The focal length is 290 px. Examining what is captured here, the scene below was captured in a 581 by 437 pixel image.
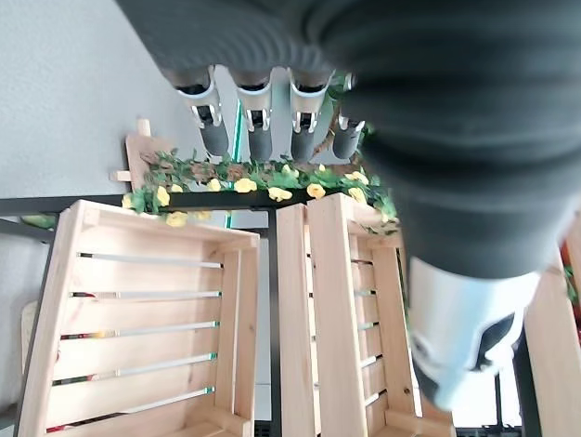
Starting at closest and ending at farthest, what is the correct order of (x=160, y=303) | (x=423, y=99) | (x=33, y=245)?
1. (x=423, y=99)
2. (x=160, y=303)
3. (x=33, y=245)

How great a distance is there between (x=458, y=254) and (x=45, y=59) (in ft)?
4.306

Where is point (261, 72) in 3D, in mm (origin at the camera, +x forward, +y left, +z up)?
(121, 12, 58)

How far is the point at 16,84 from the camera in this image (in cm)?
86.3

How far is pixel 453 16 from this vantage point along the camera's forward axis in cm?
4.5

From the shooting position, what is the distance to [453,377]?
0.078 meters

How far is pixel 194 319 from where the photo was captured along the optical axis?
2.159 feet

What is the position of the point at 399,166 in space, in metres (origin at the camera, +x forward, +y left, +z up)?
(0.062, -0.023, 0.011)

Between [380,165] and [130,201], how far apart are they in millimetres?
531

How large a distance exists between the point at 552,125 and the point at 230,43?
0.229ft

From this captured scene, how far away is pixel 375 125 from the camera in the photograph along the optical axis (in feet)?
0.209

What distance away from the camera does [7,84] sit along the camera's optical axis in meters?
0.840

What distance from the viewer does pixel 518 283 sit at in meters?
0.062

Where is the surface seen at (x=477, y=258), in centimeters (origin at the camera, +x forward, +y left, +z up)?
(6.1, -4.0, -0.9)

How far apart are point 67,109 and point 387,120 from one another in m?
1.277

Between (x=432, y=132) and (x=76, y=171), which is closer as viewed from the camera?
(x=432, y=132)

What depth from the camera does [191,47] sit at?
80 millimetres

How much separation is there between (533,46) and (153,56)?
8.9 cm

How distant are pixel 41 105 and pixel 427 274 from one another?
1.225 metres

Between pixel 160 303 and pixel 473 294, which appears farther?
pixel 160 303

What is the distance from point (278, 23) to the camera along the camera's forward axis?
6.6cm

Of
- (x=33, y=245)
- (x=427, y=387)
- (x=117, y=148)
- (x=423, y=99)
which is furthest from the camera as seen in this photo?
(x=117, y=148)

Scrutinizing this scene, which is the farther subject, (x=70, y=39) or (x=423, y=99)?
(x=70, y=39)
